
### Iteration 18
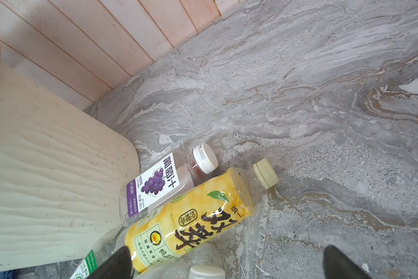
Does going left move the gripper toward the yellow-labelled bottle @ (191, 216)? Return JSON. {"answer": true}
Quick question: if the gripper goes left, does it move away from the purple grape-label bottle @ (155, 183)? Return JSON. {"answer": false}

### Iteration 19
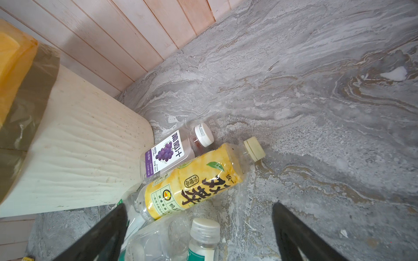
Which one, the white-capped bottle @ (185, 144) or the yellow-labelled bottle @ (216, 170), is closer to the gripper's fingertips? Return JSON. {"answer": "yellow-labelled bottle"}
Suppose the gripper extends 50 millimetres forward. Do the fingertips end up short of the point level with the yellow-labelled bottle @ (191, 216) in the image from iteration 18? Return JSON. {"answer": true}
